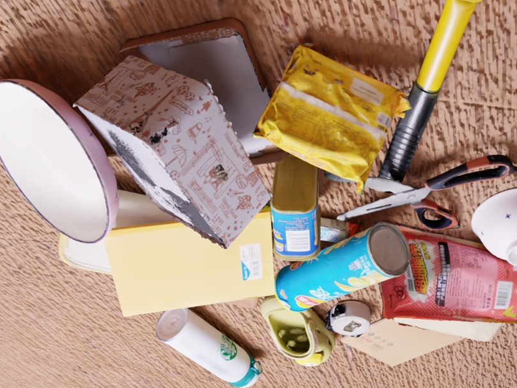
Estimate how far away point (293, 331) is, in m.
0.918
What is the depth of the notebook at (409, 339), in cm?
101.7
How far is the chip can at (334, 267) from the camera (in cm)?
77.7
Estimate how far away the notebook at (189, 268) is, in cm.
75.9
